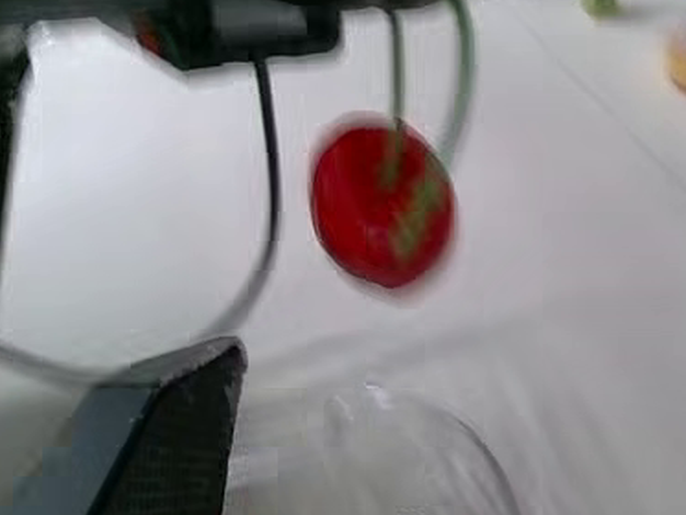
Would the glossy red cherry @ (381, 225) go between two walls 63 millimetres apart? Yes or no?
Yes
